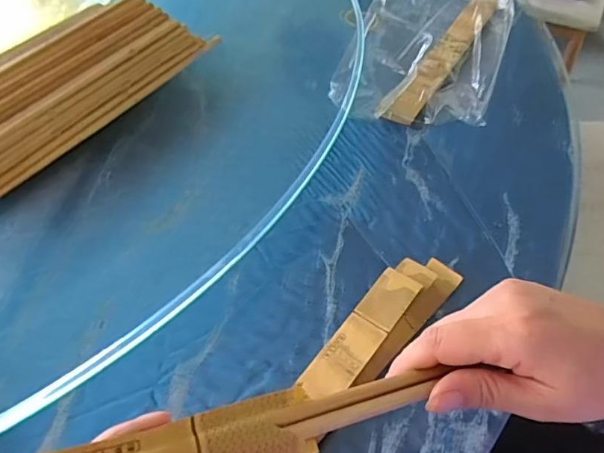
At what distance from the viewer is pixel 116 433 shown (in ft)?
0.616

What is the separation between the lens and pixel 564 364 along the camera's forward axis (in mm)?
207

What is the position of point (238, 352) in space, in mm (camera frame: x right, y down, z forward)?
(-42, 89, 365)

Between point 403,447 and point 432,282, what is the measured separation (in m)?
0.116

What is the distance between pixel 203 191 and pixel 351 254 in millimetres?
150

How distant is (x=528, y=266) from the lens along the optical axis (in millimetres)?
373

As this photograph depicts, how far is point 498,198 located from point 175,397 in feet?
0.983

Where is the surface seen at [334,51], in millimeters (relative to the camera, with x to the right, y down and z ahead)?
(44, -222, 630)

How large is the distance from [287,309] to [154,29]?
328 mm

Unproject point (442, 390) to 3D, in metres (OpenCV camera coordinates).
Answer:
(0.065, 0.075, 0.219)

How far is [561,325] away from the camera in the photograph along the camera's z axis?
0.708 feet

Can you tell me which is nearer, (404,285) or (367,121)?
(404,285)

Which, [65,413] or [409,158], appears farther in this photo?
[409,158]

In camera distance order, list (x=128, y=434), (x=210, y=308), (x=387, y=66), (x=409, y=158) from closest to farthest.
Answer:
(x=128, y=434) → (x=210, y=308) → (x=409, y=158) → (x=387, y=66)

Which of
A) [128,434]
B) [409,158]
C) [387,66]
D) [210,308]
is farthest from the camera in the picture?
[387,66]

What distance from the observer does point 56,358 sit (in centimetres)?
35.7

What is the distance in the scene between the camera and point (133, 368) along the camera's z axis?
37.2cm

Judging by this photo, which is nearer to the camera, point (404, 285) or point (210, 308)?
point (404, 285)

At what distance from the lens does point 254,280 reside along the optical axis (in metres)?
0.402

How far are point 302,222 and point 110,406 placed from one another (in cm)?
19.1

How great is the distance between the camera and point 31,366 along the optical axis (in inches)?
13.89

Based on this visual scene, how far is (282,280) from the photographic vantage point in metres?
0.399

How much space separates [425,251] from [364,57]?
26.3 cm
